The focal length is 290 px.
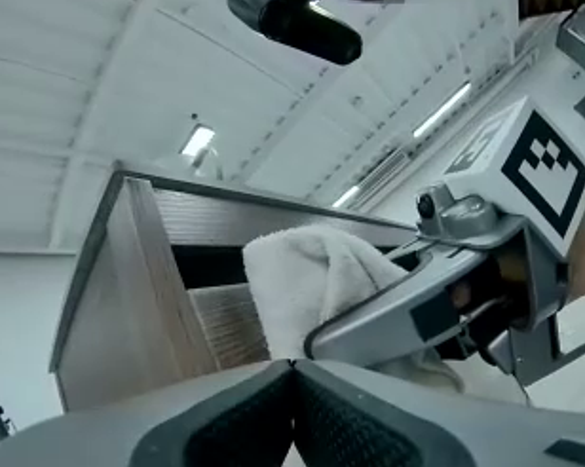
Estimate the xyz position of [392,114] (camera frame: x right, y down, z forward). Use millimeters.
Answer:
(1531, -1812, 4079)

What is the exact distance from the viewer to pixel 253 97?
2843mm

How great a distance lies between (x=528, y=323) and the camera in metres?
0.124

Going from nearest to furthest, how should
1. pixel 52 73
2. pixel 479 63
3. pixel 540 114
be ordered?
pixel 540 114 < pixel 52 73 < pixel 479 63

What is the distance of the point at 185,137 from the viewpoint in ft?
9.376

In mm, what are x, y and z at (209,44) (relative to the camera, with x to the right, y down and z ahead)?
(-705, -1625, 2140)

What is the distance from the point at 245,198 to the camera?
0.887 feet

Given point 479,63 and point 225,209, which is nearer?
point 225,209

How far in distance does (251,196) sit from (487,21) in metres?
5.041

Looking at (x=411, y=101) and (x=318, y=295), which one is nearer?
(x=318, y=295)

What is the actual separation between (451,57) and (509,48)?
1103 millimetres

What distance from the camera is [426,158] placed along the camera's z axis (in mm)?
4737

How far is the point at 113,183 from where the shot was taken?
18.1cm

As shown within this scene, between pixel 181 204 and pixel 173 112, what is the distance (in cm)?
281.6

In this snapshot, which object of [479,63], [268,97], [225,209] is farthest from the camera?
[479,63]

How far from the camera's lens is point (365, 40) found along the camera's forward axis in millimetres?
2628

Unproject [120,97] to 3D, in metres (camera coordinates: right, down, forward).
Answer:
(-1.498, -1.184, 2.136)

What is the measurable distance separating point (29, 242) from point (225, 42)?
3.182 meters

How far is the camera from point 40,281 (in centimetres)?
277.6

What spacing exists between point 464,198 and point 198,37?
2632 millimetres

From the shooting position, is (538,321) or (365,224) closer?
(538,321)

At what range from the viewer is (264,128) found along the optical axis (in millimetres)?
3280

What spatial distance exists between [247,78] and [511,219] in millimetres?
2985
